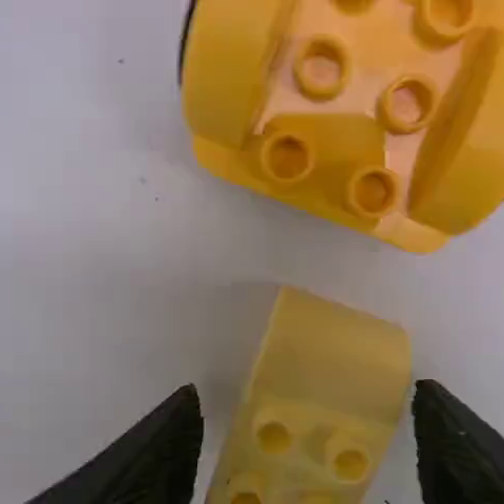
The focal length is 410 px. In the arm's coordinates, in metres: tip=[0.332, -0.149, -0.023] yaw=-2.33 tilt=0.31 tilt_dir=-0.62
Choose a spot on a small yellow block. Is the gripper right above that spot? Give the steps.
Small yellow block: at (331, 361)
Going straight down, the gripper lands at: (309, 404)
Gap right in the picture ≈ 0.005 m
Gap up in the picture ≈ 0.013 m
Picture right, in the arm's axes = (cos(yaw), sin(yaw)) = (cos(-2.33), sin(-2.33)) = (-0.688, -0.725)
Picture up, in the arm's axes = (-sin(yaw), cos(yaw)) = (0.725, -0.688)
Move = gap right × picture right + gap up × picture up = 0.005 × (-0.688, -0.725) + 0.013 × (0.725, -0.688) = (0.006, -0.013) m
Target = tip + move = (0.332, -0.149) + (0.006, -0.013) = (0.338, -0.162) m
Distance to move = √(0.006² + (-0.013)²) = 0.014 m
Lined up (within 0.02 m)? 0.014 < 0.02, so yes
